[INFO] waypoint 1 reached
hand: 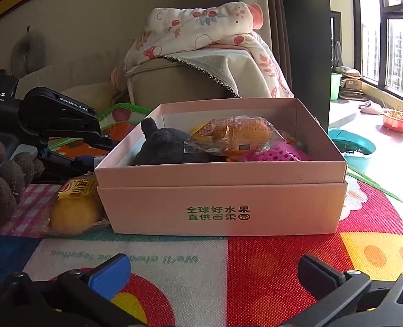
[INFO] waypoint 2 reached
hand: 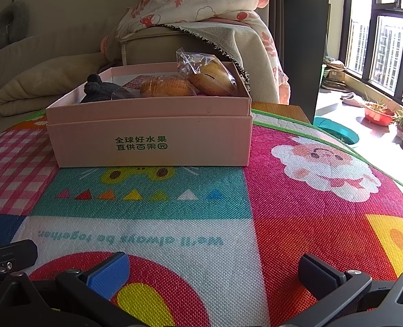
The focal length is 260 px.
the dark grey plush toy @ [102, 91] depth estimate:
24.8 cm
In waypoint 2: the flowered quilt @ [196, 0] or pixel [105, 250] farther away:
The flowered quilt @ [196, 0]
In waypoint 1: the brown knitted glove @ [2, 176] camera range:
17.0 cm
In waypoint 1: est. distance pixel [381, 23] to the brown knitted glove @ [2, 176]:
345.6 cm
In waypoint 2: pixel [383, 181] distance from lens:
23.4 cm
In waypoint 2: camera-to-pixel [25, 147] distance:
31.1 cm
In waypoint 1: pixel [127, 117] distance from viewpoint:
51.0 cm
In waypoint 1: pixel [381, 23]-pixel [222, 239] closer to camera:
Pixel [222, 239]
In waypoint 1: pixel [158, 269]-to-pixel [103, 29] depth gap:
99.3 cm
